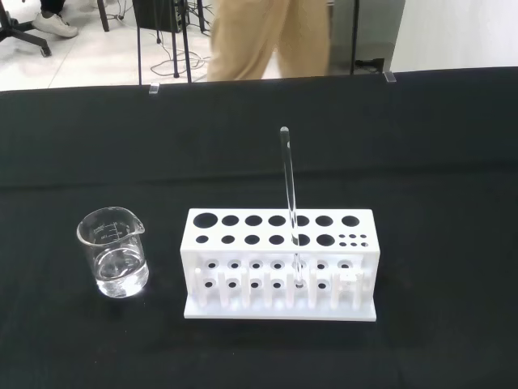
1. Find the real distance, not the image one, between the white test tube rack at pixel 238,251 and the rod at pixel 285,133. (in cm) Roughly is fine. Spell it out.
Seventeen centimetres
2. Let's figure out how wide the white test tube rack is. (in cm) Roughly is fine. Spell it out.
Thirteen centimetres
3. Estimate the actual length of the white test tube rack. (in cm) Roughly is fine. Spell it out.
Twenty-three centimetres
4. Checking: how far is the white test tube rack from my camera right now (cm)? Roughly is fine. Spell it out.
Fifty-seven centimetres
